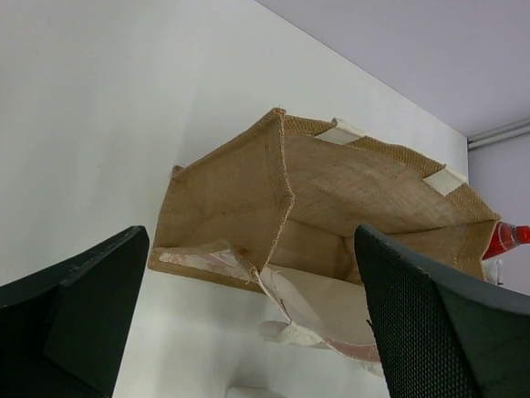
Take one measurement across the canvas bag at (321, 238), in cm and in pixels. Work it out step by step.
Actual size: about 20.1 cm
Endpoints: (280, 340), (364, 135)
Apparent size = sqrt((364 - 280)^2 + (340 - 135)^2) = 222 px
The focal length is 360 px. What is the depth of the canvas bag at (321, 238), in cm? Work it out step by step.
Depth = focal length * actual size / apparent size = 360 * 20.1 / 222 = 32.6 cm
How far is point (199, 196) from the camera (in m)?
0.452
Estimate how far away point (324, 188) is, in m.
0.481
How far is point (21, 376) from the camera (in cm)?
7.0
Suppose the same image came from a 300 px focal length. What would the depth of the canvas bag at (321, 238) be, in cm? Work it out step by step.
Depth = focal length * actual size / apparent size = 300 * 20.1 / 222 = 27.2 cm
